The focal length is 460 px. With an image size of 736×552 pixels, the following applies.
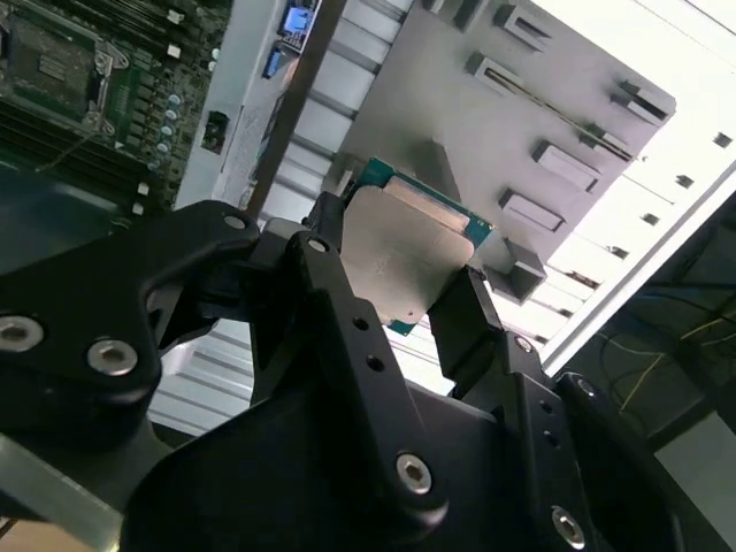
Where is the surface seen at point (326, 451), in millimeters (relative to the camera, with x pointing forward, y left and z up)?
(69, 6, -27)

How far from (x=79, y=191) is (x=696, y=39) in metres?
0.506

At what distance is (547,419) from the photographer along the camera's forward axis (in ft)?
0.295

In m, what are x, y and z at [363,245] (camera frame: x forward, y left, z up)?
(0.143, 0.001, 0.009)

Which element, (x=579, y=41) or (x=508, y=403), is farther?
(x=579, y=41)

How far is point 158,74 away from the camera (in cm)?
34.0

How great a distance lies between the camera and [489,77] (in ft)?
1.063

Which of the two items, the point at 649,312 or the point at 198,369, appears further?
the point at 649,312

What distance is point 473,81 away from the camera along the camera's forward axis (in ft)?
1.143

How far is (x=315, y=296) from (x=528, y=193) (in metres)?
0.345

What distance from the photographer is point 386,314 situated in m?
0.157

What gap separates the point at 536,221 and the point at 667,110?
0.402 feet

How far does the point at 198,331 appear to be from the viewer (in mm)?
101

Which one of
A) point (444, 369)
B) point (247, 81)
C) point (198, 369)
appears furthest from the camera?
point (198, 369)

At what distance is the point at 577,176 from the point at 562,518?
0.357m

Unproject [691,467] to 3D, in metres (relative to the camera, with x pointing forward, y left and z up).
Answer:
(1.645, -1.190, -0.709)

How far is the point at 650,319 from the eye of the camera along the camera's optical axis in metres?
1.426

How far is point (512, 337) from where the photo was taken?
0.395ft

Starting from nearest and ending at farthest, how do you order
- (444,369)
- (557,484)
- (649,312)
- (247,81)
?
1. (557,484)
2. (444,369)
3. (247,81)
4. (649,312)

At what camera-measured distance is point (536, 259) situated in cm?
41.0

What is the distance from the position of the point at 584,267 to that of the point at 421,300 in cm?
34.3

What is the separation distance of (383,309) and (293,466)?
0.095 metres

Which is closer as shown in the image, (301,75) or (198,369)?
(301,75)
